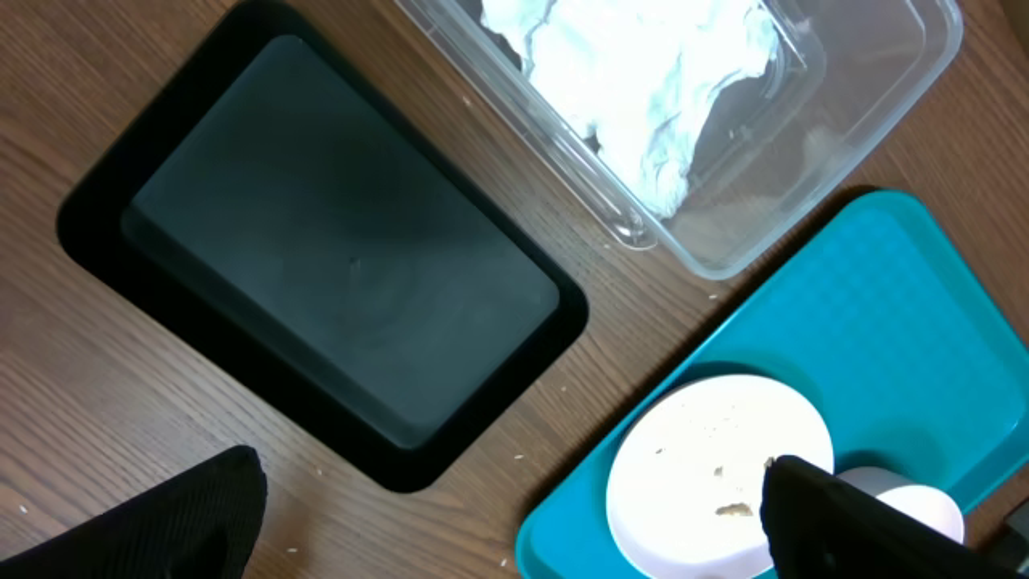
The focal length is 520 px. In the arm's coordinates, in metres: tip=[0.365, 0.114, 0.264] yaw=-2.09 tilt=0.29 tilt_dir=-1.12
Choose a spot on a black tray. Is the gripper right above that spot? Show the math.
Black tray: pixel (274, 216)
Going straight down, the gripper lands at: (452, 255)
Error right in the image ≈ -0.113 m
Error up in the image ≈ 0.026 m
Image right, in the arm's axes = (cos(yaw), sin(yaw)) = (cos(-2.09), sin(-2.09)) = (-0.496, -0.868)
Image up, in the arm's axes = (-sin(yaw), cos(yaw)) = (0.868, -0.496)
Move = error right × image right + error up × image up = -0.113 × (-0.496, -0.868) + 0.026 × (0.868, -0.496) = (0.079, 0.085) m
Goal = tip + move = (0.365, 0.114) + (0.079, 0.085) = (0.444, 0.199) m
Length of the move = √(0.079² + 0.085²) = 0.116 m
Lined up (within 0.02 m)? 0.116 ≥ 0.02, so no
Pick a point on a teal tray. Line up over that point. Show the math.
Teal tray: pixel (873, 327)
Going straight down, the gripper lands at: (452, 255)
Error right in the image ≈ 0.334 m
Error up in the image ≈ -0.064 m
Image right, in the arm's axes = (cos(yaw), sin(yaw)) = (cos(-2.09), sin(-2.09)) = (-0.496, -0.868)
Image up, in the arm's axes = (-sin(yaw), cos(yaw)) = (0.868, -0.496)
Move = error right × image right + error up × image up = 0.334 × (-0.496, -0.868) + (-0.064) × (0.868, -0.496) = (-0.221, -0.258) m
Goal = tip + move = (0.365, 0.114) + (-0.221, -0.258) = (0.144, -0.144) m
Length of the move = √((-0.221)² + (-0.258)²) = 0.340 m
Lined up before moving (within 0.02 m)? 0.340 ≥ 0.02, so no
